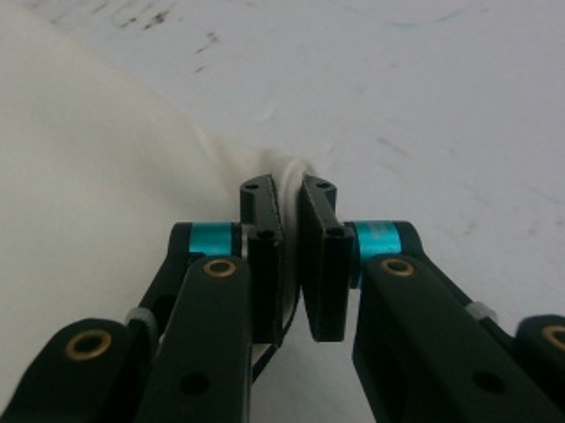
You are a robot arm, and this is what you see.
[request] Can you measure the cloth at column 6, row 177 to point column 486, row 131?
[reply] 18.9 centimeters
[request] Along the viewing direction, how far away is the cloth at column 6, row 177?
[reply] 13.7 centimeters
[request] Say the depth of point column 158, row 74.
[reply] 16.2 centimeters
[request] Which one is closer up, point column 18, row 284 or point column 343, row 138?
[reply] point column 18, row 284
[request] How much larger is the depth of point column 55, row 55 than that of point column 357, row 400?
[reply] 5.3 centimeters
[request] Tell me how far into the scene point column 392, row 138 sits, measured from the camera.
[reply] 15.6 centimeters
